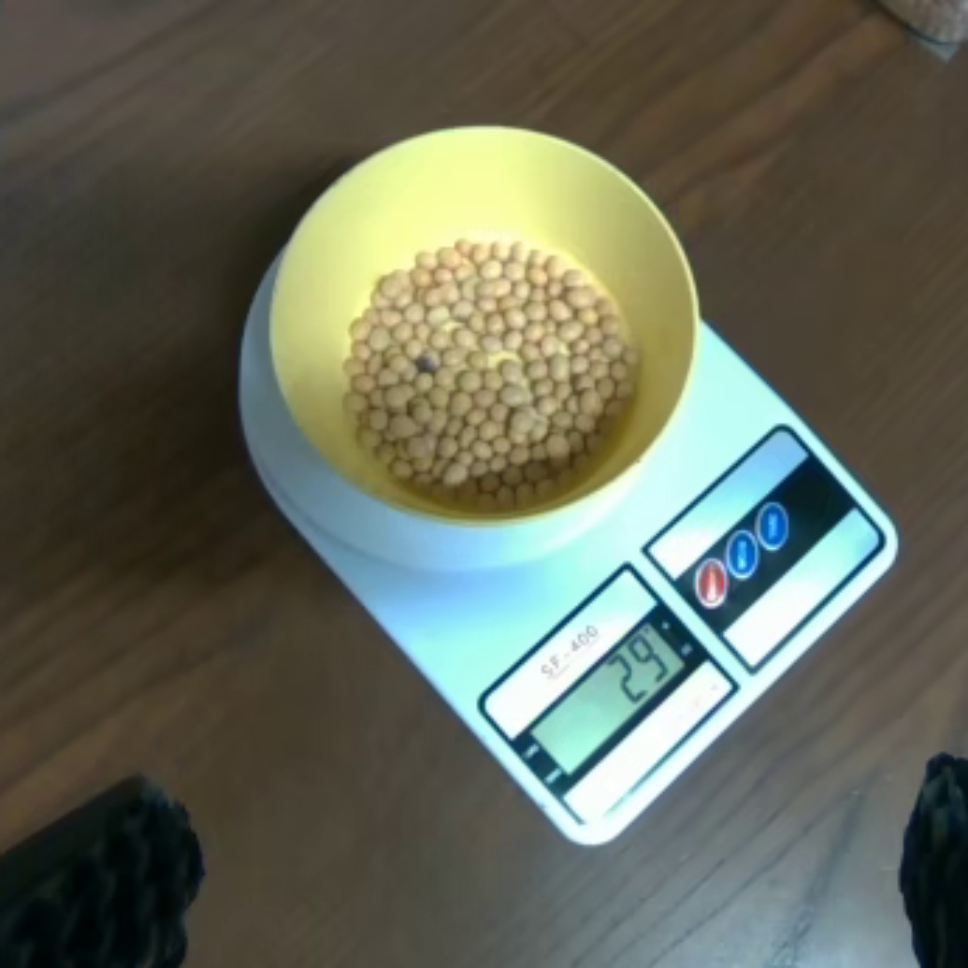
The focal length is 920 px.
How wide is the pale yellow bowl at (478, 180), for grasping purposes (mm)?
About 118mm.
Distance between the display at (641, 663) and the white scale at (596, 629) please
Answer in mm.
About 18mm.
